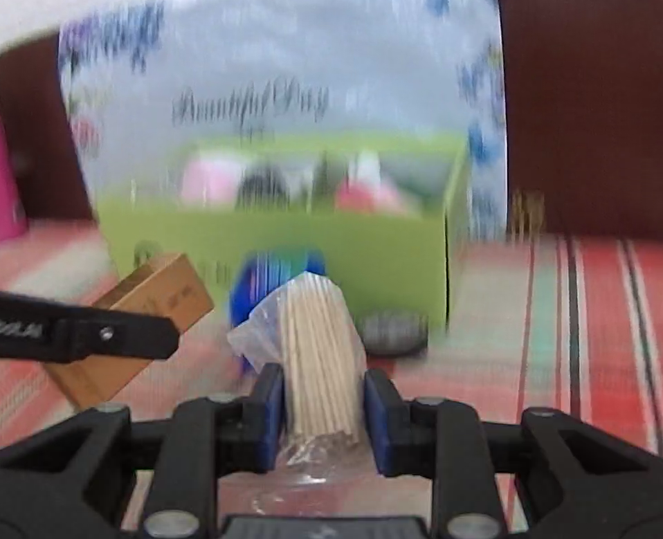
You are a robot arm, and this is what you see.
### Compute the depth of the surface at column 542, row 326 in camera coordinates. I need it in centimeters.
32.6 centimeters.

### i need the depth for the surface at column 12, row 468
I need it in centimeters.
6.6 centimeters.

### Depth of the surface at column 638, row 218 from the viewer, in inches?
15.8 inches.

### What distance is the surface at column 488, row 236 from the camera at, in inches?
17.8 inches.

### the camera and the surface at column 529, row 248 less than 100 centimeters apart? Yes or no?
Yes.

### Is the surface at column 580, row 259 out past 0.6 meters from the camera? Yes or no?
No.

